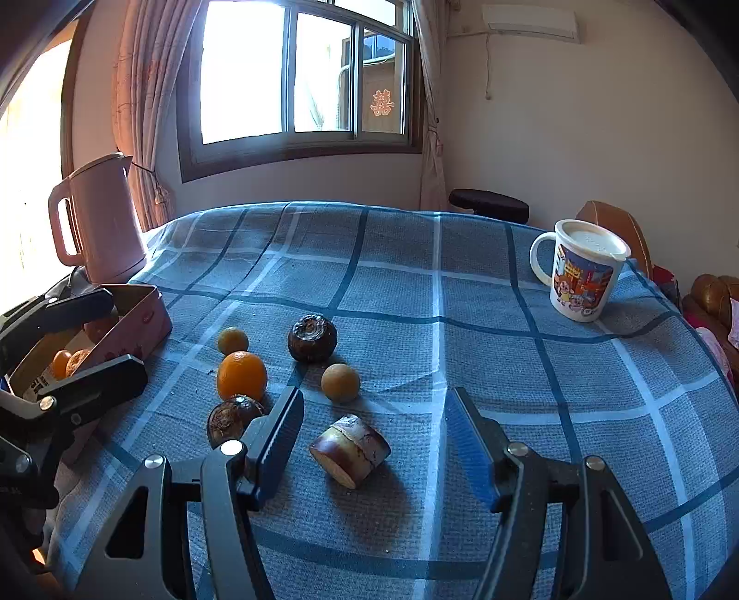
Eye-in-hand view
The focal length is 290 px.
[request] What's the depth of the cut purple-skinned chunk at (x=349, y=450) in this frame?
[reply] 12.8 centimeters.
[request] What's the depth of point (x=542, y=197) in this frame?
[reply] 183.3 centimeters.
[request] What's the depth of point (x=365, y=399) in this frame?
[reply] 19.0 centimeters.
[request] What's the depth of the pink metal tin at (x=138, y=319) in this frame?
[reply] 20.0 centimeters.
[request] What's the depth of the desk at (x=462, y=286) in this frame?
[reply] 32.2 centimeters.
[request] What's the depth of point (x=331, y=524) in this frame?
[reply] 11.8 centimeters.
